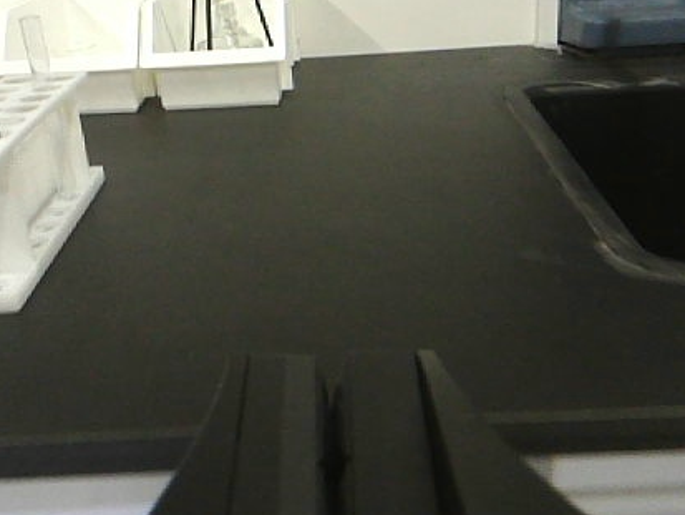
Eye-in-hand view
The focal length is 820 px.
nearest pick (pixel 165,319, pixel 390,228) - pixel 165,319
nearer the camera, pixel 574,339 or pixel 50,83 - pixel 574,339
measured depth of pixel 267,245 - 58.2 cm
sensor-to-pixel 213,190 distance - 67.9 cm
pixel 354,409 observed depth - 10.7 cm
